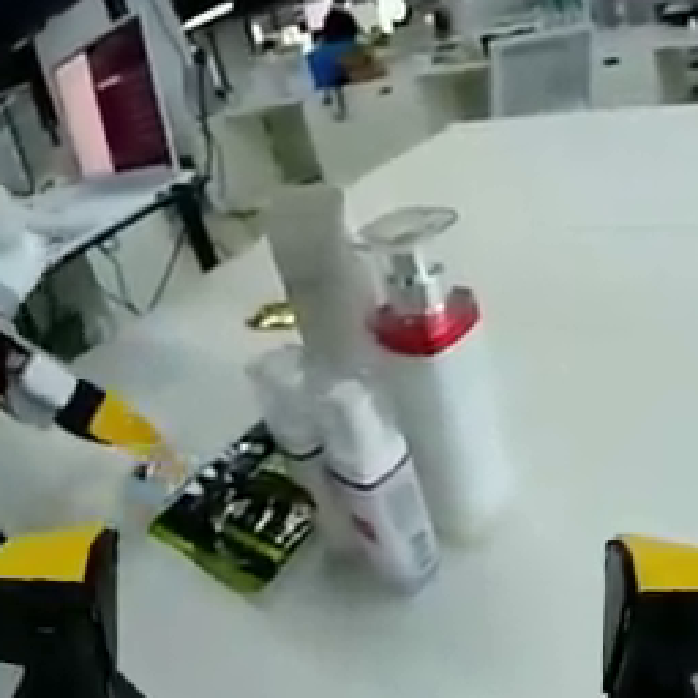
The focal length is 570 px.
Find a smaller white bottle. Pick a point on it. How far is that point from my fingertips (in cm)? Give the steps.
Where the fingertips would meet: pixel (382, 501), depth ~ 12.8 cm
Smaller white bottle: pixel (372, 478), depth ~ 21.8 cm
Ahead = object depth - fingertip depth = 21.8 - 12.8 = 9.0 cm
Right of the fingertips ~ 0.4 cm
Down from the fingertips ~ 2.9 cm
Distance = sqrt(ahead**2 + right**2 + down**2) = sqrt(9.0**2 + 0.4**2 + 2.9**2) = 9.5 cm
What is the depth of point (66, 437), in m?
0.47
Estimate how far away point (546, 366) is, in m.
0.38
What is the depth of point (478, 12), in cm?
524.4
